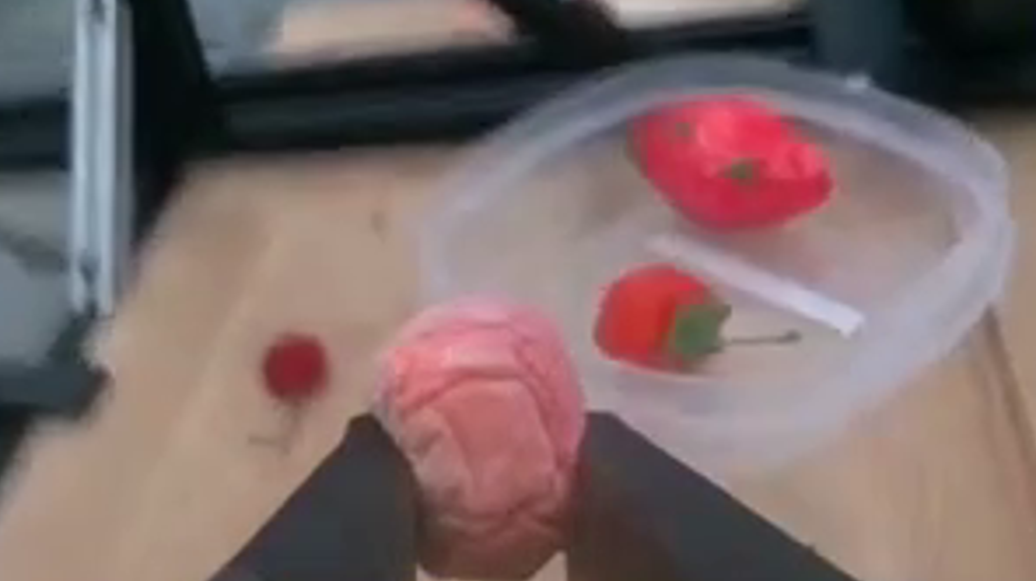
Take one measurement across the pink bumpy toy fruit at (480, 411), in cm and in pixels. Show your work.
Physical size ≈ 2.5 cm
Edge pixels: (447, 306), (533, 576)
Size in pixels = √((533 − 447)² + (576 − 306)²) = 283 px
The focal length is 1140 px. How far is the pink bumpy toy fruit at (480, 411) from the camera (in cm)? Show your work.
Distance = focal length × physical size ÷ size in pixels = 1140 × 2.5 ÷ 283 = 10.1 cm
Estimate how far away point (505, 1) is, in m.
0.493
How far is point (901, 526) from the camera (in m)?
0.316
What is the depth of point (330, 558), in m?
0.074
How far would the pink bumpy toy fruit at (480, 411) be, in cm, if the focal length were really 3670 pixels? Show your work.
Distance = focal length × physical size ÷ size in pixels = 3670 × 2.5 ÷ 283 = 32.4 cm
